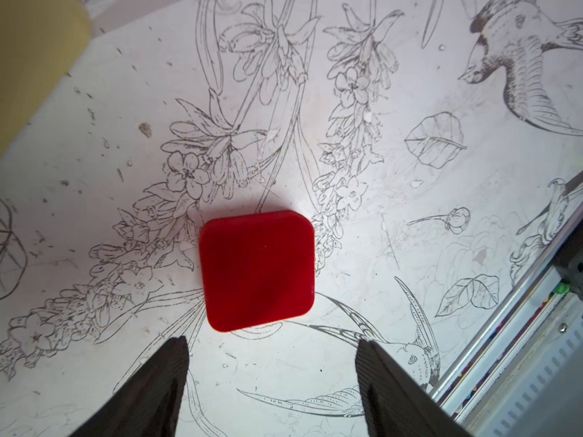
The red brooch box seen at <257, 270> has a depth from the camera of 0.12 metres.
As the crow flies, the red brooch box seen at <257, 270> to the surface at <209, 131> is 0.07 metres.
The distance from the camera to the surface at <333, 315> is 0.17 metres.
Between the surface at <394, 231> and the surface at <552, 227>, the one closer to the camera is the surface at <394, 231>.
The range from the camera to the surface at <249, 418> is 0.17 metres.
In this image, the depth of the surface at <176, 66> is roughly 0.11 metres.
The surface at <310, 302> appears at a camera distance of 0.13 metres.
